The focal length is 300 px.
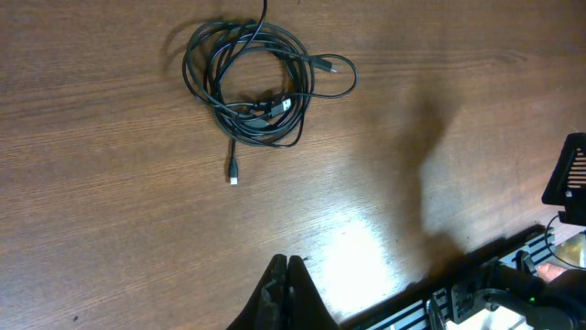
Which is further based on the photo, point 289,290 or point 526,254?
point 526,254

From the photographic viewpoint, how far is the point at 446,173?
46.9 cm

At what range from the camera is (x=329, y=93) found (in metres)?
0.372

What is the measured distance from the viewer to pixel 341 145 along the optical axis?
1.257ft

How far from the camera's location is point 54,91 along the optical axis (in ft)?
0.841

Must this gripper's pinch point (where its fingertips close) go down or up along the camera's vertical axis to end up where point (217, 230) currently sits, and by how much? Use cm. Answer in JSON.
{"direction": "down", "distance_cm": 3.7}

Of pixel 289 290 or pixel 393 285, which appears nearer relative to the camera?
pixel 289 290

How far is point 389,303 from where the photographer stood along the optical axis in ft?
1.424

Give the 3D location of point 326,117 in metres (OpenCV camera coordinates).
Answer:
(0.041, -0.060, 0.372)

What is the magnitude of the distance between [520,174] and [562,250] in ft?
0.691

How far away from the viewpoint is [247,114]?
310 millimetres

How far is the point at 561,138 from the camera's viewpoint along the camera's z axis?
1.999 ft

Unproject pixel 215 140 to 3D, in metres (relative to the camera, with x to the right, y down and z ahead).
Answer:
(-0.083, -0.026, 0.317)

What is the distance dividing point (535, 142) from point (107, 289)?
0.726m

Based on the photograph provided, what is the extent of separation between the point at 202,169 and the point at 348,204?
0.192 metres

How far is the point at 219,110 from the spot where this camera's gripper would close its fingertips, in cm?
23.2

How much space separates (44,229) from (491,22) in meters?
0.671

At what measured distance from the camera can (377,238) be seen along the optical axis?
0.418 meters

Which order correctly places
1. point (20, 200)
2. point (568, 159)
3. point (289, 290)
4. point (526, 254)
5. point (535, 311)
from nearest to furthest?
point (289, 290)
point (20, 200)
point (568, 159)
point (535, 311)
point (526, 254)

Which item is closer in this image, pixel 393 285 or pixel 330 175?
pixel 330 175

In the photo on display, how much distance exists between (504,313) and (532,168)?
27.9 centimetres

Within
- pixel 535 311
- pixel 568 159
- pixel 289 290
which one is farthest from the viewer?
pixel 535 311

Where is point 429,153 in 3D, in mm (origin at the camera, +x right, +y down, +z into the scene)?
(207, -18, 451)

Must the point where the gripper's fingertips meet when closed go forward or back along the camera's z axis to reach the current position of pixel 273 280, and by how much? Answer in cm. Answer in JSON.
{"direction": "back", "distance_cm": 2.0}

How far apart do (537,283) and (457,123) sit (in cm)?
26.0

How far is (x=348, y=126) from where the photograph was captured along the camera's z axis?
1.268 feet

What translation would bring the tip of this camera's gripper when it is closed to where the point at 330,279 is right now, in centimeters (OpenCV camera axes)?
(4.8, 11.5, 29.3)
